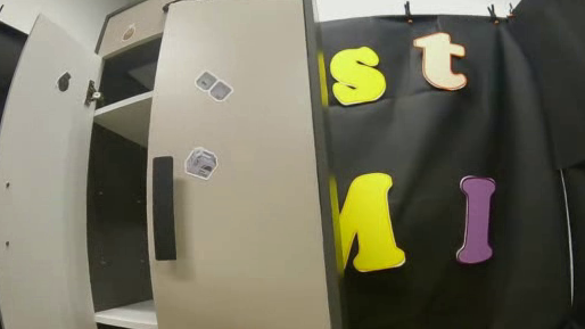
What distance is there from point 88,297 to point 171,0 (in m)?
0.69

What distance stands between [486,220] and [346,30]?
0.85 meters

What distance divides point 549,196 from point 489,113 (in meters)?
0.37

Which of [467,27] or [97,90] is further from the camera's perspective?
[467,27]

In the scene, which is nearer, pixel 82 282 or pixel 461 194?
pixel 82 282

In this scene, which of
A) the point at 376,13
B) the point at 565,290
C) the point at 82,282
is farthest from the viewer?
the point at 376,13

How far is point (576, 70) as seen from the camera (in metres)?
0.77

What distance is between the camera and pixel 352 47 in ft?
3.56

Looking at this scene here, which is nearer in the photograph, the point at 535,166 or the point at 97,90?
the point at 97,90

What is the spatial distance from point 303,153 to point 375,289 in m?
0.67

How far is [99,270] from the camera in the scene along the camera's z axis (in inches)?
23.72

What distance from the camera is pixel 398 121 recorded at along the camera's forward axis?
39.99 inches

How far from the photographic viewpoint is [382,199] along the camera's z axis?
0.96m

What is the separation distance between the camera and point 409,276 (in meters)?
0.91

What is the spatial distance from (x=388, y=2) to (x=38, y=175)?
4.184 feet

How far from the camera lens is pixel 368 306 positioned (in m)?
0.90

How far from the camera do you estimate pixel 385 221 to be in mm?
950

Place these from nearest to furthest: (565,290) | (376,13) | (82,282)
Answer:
1. (82,282)
2. (565,290)
3. (376,13)

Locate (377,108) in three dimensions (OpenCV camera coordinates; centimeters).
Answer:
(25.4, -20.1, 103.0)

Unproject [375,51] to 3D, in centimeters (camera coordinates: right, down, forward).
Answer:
(26.2, -44.1, 107.6)

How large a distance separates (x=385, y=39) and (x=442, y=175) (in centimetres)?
56.3

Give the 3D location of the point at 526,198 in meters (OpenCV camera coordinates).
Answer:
(0.741, 0.090, 0.907)

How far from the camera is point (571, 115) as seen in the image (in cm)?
82.4
